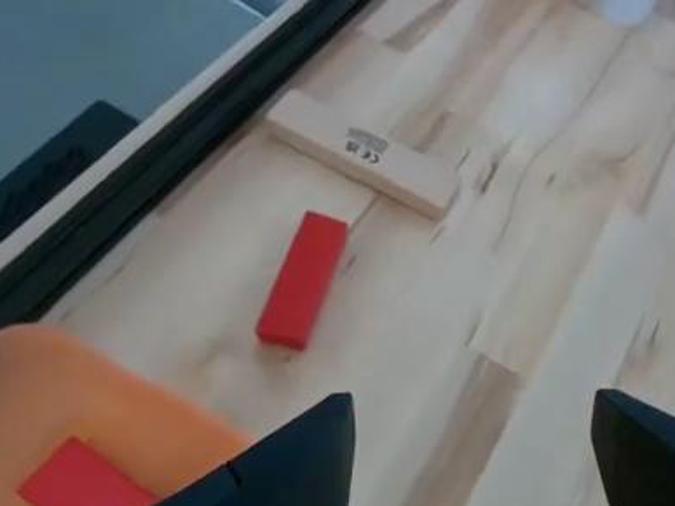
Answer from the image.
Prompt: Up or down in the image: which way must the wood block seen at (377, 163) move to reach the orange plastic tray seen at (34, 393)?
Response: Down.

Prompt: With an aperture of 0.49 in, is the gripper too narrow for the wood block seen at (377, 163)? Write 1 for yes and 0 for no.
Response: 1

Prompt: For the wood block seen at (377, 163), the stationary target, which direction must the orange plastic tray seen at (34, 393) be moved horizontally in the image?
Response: Right.

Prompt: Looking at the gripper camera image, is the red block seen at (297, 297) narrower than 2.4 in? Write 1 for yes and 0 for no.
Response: 1

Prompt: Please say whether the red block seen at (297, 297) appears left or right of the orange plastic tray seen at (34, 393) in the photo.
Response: Right.

